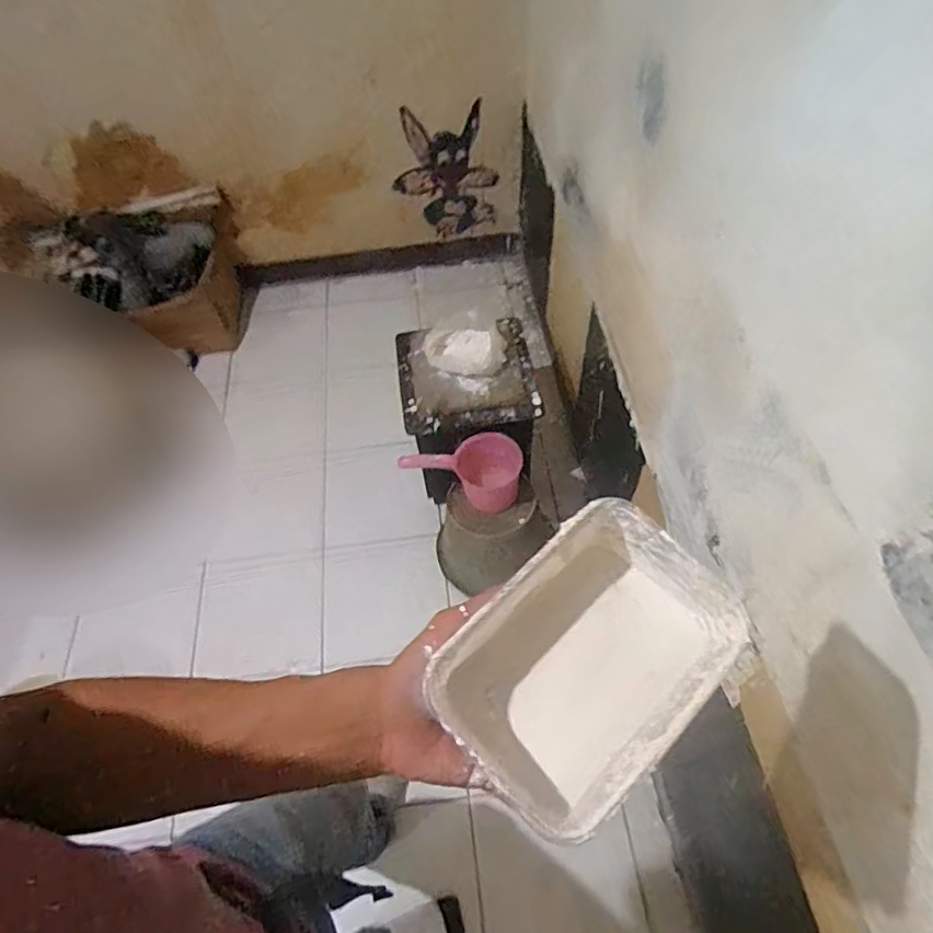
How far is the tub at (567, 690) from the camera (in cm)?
36.3
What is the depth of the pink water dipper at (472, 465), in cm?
136.8
